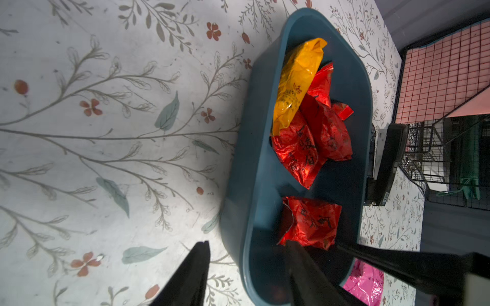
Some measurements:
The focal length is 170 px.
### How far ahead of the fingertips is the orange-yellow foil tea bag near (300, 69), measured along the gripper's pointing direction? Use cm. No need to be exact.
10

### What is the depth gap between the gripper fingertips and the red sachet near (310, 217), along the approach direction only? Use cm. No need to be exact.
8

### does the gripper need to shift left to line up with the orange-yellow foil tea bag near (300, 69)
no

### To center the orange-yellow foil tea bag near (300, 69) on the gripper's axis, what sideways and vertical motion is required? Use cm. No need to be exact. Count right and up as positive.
5, 8

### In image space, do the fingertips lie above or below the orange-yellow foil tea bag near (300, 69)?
below

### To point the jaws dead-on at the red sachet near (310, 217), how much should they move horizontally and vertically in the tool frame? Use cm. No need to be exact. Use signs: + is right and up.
8, -6

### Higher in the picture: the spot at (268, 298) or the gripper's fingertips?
the gripper's fingertips

